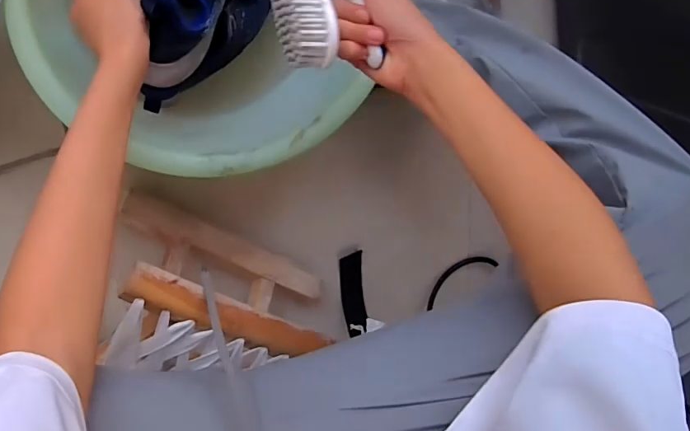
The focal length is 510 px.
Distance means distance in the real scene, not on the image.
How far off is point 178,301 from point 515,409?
0.264 metres

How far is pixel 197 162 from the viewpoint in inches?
17.26

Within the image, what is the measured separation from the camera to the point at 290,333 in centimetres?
42.8

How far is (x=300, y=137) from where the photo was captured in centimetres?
47.6

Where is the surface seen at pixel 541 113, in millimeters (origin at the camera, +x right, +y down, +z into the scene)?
(168, -84, 396)

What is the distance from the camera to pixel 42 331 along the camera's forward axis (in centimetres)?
24.4

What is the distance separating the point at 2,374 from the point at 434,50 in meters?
0.325

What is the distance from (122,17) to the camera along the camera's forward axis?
33.7 cm

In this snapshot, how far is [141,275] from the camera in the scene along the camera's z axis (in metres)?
0.357

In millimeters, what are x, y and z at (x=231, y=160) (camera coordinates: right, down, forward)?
(-102, -50, 450)

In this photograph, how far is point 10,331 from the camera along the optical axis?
23.6 centimetres

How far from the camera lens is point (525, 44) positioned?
0.454m

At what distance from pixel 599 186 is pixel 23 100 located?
543 millimetres

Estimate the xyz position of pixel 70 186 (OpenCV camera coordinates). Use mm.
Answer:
(-173, -20, 290)

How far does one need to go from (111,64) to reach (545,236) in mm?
308

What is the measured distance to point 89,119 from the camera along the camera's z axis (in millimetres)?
311
